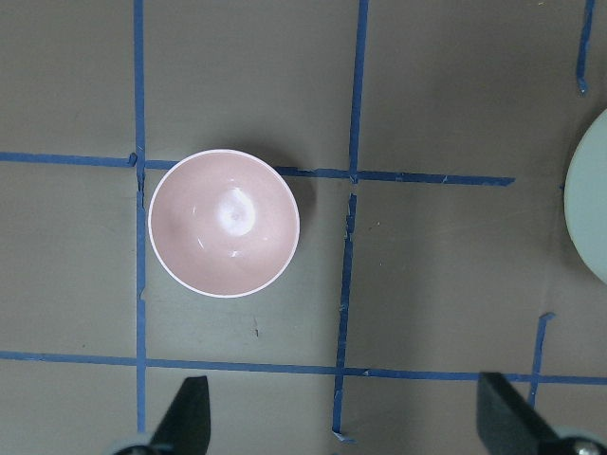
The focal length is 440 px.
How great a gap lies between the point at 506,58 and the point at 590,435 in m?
0.471

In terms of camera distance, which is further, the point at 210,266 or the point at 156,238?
the point at 210,266

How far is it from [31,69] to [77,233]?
0.611 ft

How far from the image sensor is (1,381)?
1.753 ft

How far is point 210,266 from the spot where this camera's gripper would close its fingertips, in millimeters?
347

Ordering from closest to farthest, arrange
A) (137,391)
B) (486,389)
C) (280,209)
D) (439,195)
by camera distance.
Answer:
(486,389) < (280,209) < (439,195) < (137,391)

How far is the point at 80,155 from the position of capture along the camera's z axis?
0.494m

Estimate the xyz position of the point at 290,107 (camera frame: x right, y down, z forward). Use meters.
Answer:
(-0.019, -0.132, 0.487)

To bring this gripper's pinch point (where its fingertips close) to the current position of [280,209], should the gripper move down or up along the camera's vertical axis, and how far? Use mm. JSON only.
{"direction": "up", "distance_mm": 76}

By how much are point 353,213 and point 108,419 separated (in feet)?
1.295

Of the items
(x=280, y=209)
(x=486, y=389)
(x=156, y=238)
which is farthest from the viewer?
(x=280, y=209)

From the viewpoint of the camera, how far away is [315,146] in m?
0.494

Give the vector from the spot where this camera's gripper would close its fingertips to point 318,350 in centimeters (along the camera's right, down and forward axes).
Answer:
(0.1, 9.1, 37.0)

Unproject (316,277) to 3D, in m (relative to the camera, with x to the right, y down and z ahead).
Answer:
(0.010, 0.060, 0.517)

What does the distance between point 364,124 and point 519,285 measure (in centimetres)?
26.4

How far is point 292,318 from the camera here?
52.4 centimetres

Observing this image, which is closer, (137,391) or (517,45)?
(517,45)

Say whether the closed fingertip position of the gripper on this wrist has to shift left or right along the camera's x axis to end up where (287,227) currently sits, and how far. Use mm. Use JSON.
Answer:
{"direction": "left", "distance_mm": 33}

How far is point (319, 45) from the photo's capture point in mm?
477

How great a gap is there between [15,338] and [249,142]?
369 millimetres

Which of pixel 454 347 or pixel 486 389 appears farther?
pixel 454 347

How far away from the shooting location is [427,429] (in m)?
0.547

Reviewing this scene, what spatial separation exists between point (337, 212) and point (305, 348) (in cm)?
16.9

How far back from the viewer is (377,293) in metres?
0.520

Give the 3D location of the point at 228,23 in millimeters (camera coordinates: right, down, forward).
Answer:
(-86, -220, 473)

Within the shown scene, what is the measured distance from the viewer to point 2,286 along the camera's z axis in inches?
20.32

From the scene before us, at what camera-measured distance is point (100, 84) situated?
0.482 m
